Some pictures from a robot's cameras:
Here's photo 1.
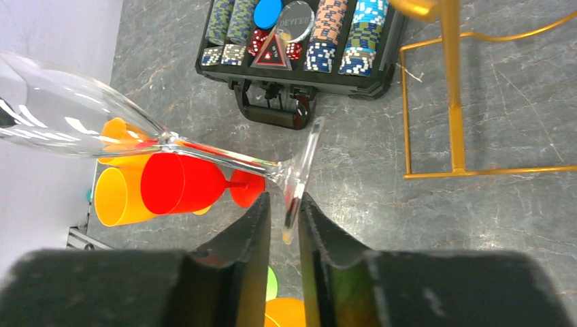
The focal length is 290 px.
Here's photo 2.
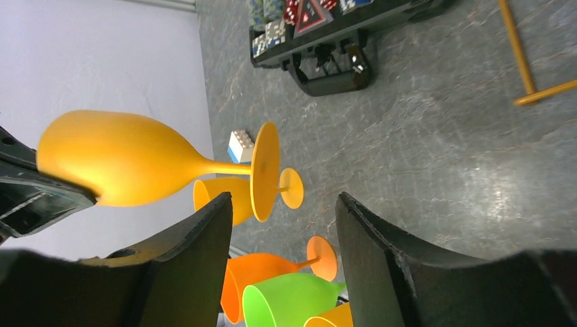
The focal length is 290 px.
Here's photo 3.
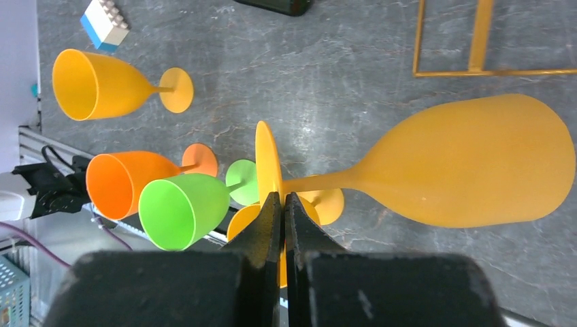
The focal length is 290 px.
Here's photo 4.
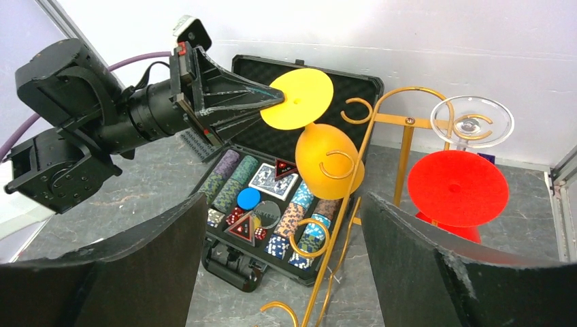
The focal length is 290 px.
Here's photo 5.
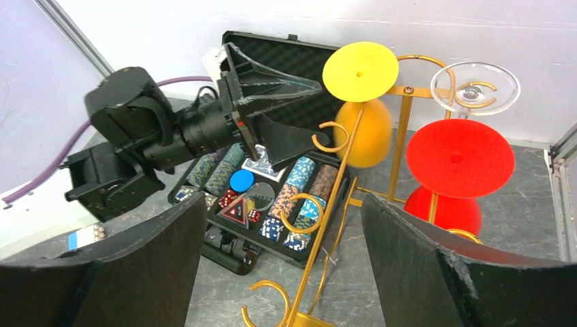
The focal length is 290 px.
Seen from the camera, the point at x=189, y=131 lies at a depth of 12.9 in.
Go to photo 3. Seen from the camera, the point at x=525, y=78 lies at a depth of 12.1 in.
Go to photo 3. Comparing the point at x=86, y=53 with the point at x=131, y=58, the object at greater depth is the point at x=131, y=58.
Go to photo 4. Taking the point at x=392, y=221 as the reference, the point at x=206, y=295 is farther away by 18.5 in.
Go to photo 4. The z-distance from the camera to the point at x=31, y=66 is 10.0 in.
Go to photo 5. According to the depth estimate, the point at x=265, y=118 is 15.9 in from the camera.
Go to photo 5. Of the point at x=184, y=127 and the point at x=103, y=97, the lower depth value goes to the point at x=103, y=97.
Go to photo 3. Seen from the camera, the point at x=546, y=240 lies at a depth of 12.8 in.
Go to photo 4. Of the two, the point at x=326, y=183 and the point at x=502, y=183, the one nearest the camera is the point at x=502, y=183.
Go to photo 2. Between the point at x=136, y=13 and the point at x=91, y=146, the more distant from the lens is the point at x=136, y=13.
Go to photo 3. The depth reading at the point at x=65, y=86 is 14.5 in.
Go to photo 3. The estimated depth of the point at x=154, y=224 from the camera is 13.6 in.
